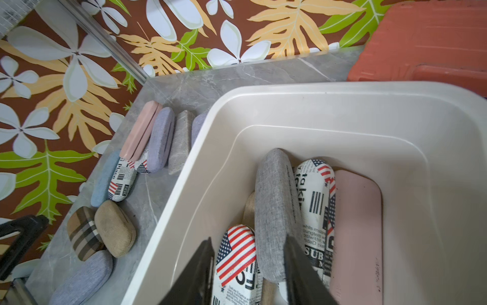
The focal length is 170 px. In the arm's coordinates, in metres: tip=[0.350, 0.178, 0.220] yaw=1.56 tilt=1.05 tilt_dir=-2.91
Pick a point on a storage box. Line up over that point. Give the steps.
Storage box: at (404, 134)
Going straight down, the gripper lands at: (277, 255)
Offset right in the image ≈ 0.129 m
Offset up in the image ≈ 0.088 m
Image right, in the arm's axes = (cos(yaw), sin(yaw)) = (cos(1.56), sin(1.56)) = (0.011, 1.000)
Image up, in the arm's axes = (-sin(yaw), cos(yaw)) = (-1.000, 0.011)
Move = offset right × image right + offset up × image up = 0.129 × (0.011, 1.000) + 0.088 × (-1.000, 0.011) = (-0.087, 0.130) m
Goal = tip + move = (0.350, 0.178) + (-0.087, 0.130) = (0.263, 0.308) m
Length of the move = √((-0.087)² + 0.130²) = 0.156 m
Lined up before the move (within 0.02 m)? 0.156 ≥ 0.02, so no
